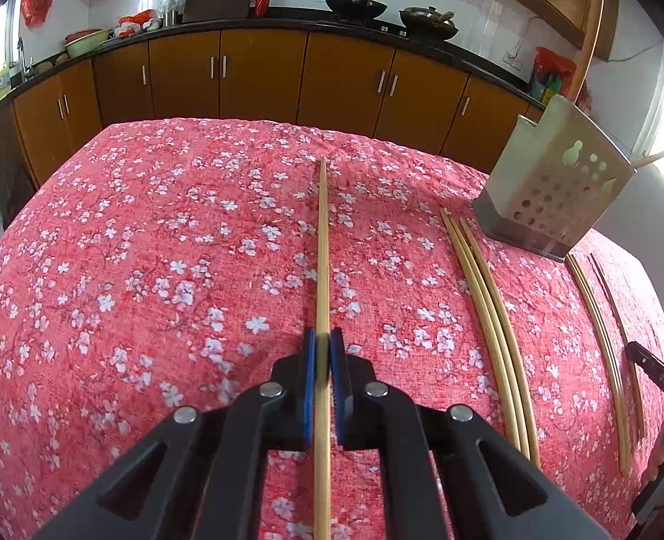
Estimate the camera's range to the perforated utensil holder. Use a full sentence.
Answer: The z-distance from the camera to the perforated utensil holder is 0.171 m.
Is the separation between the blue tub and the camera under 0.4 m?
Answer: I can't find the blue tub in this picture.
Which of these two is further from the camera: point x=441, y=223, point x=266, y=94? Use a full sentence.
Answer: Of point x=441, y=223 and point x=266, y=94, the more remote from the camera is point x=266, y=94.
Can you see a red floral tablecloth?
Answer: Yes.
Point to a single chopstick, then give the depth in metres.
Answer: x=323, y=246, 0.165 m
